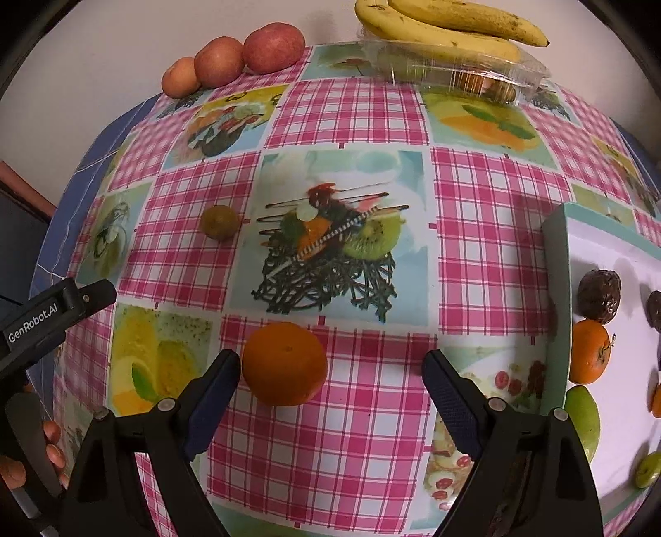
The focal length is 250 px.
[request] Would the orange make it through a 2 in-wide passage?
[reply] Yes
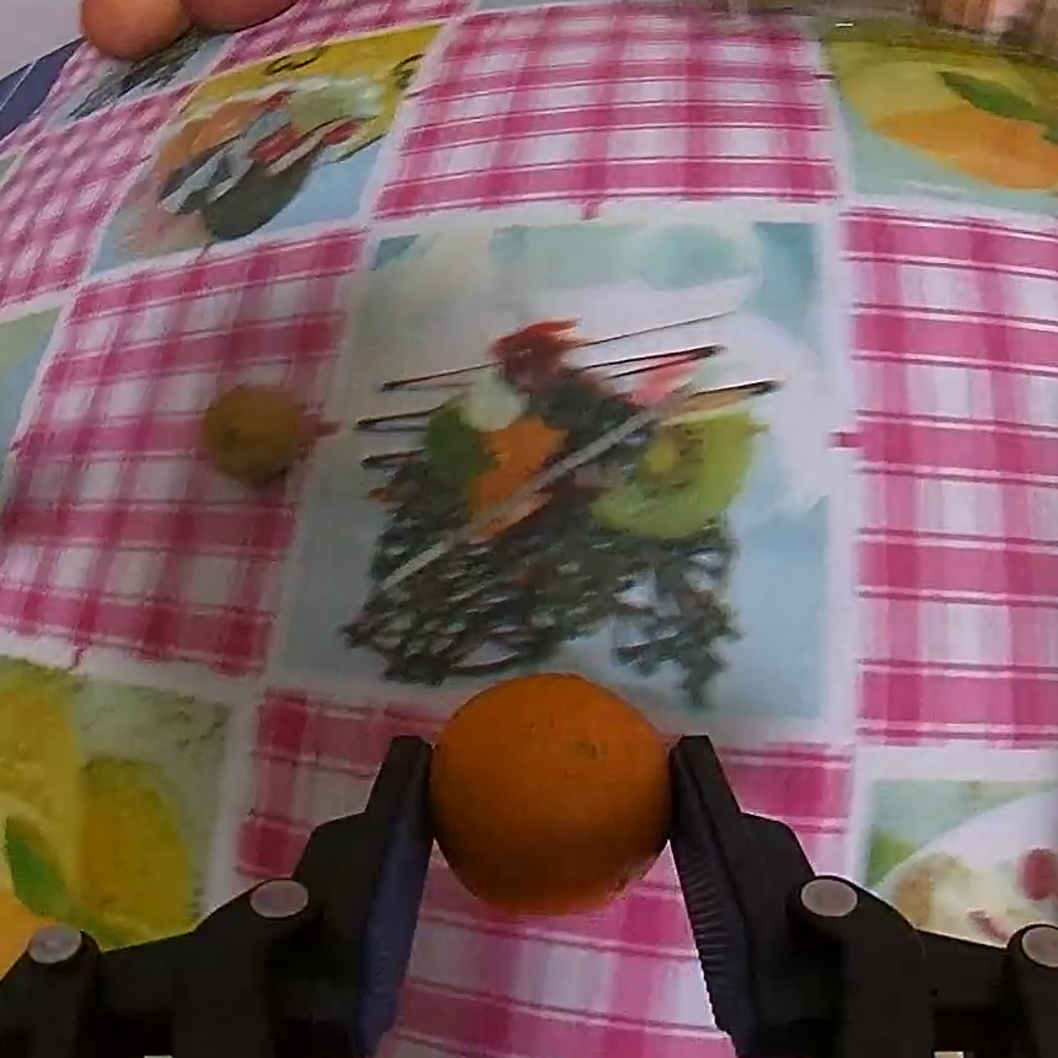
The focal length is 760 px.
[request] Would the gripped orange make it through a 2 in-wide passage?
[reply] Yes
